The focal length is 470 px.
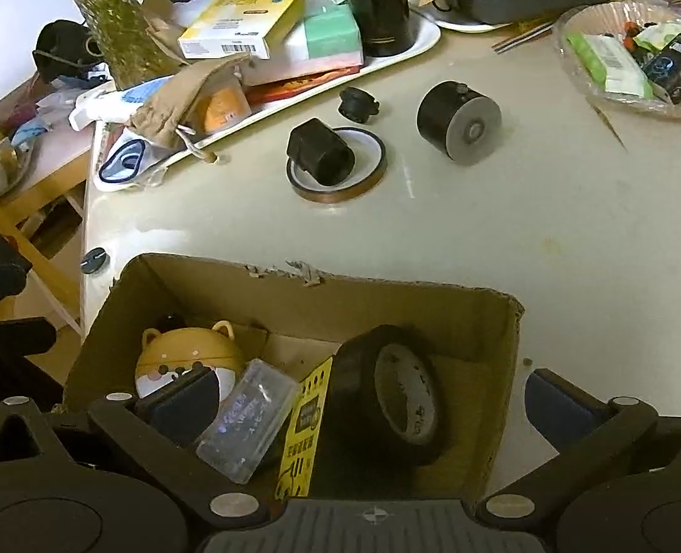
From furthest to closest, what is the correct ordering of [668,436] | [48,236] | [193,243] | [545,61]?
[48,236] > [545,61] > [193,243] > [668,436]

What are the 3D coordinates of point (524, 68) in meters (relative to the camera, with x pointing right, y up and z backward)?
(0.191, 0.219, -0.433)

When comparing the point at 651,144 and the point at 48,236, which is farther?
the point at 48,236

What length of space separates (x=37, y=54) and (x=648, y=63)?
3.058 feet

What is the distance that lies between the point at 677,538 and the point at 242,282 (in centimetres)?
24.9

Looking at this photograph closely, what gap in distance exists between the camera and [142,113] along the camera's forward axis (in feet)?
1.38

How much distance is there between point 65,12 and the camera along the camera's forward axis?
2.719 ft

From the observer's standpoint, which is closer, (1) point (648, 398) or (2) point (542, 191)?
(1) point (648, 398)

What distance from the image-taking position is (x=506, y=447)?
23.6 cm

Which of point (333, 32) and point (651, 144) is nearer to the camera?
point (651, 144)

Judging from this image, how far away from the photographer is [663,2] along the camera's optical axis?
1.447 feet

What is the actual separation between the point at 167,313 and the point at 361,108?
0.24m

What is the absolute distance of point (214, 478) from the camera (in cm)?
6.3

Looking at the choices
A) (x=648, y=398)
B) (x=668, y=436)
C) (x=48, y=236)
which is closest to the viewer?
(x=668, y=436)

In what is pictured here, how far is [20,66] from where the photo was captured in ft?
2.80

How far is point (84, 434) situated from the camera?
7.5 cm

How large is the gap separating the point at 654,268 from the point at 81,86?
0.86 m

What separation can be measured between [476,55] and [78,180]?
27.67 inches

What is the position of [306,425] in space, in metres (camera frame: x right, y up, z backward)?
(-0.017, -0.073, -0.222)

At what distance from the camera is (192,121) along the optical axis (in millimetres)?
431

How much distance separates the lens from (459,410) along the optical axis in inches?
9.77

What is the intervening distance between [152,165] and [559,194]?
37.0cm

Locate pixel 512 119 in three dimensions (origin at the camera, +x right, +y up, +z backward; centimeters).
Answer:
(15.4, 14.2, -38.9)
